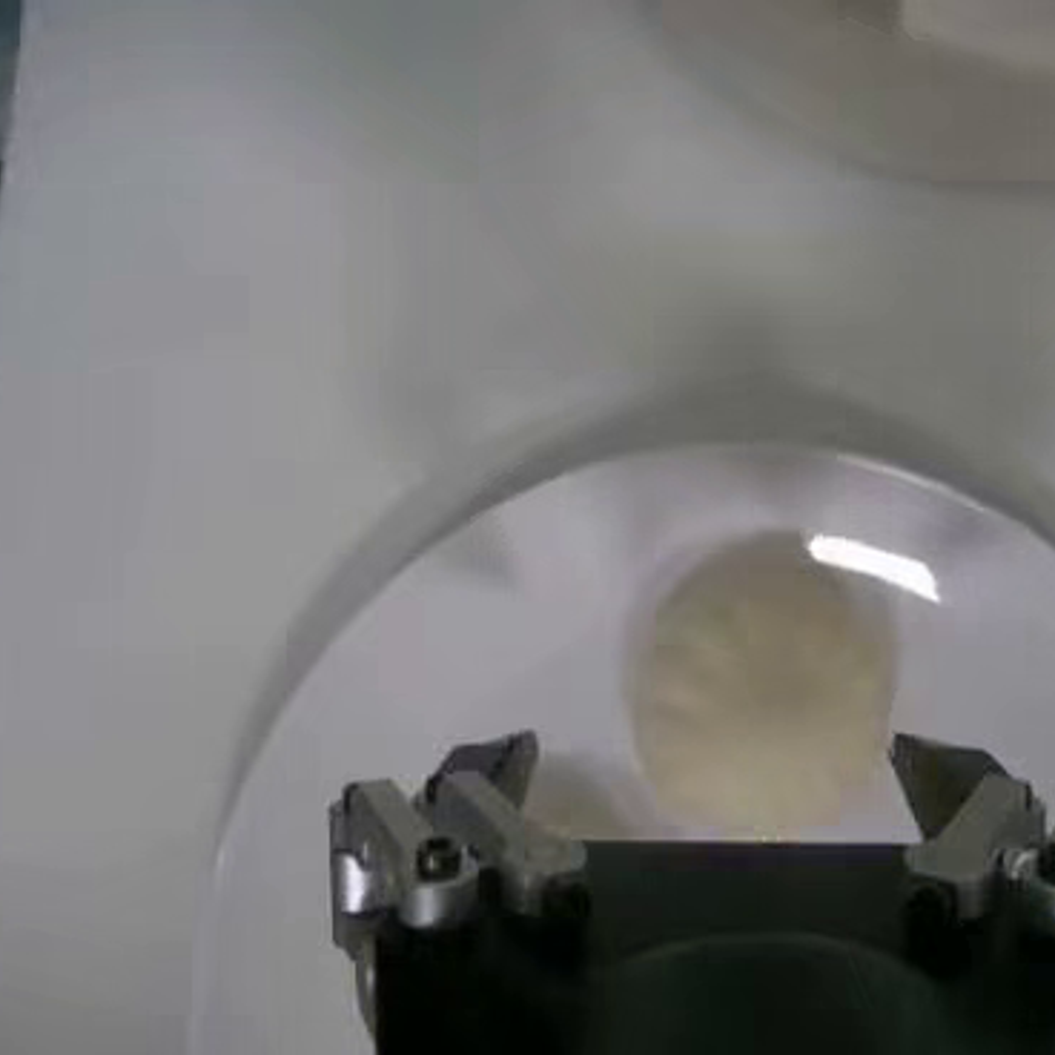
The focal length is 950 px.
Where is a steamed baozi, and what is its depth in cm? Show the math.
Pixel: (764, 686)
Edge pixels: (638, 663), (890, 701)
Apparent size = √((890 - 638)² + (701 - 663)²) = 255 px
Real size ≈ 8.1 cm
Distance from the camera = focal length · real size / apparent size = 950 · 8.1 / 255 = 30.2 cm
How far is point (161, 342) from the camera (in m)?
0.291
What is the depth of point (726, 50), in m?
0.319
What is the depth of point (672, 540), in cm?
29.2
